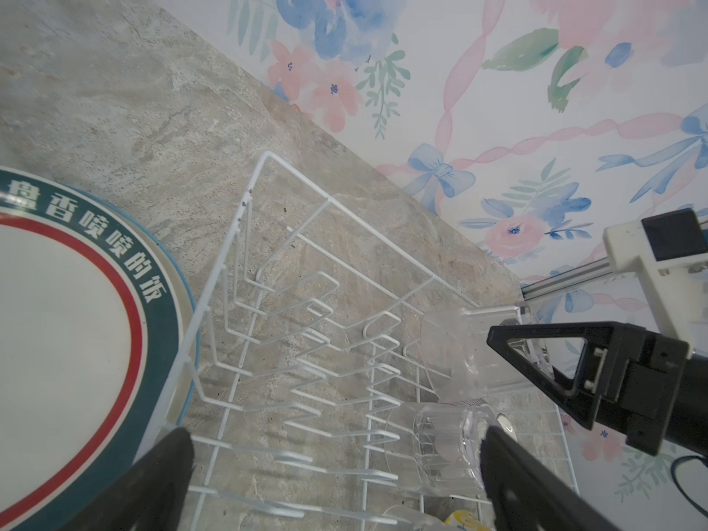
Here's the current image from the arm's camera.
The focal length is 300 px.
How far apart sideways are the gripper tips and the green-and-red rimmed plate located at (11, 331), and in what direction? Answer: Something like 7.1 inches to the left.
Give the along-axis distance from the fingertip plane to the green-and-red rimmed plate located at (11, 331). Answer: Close to 3.0 inches.
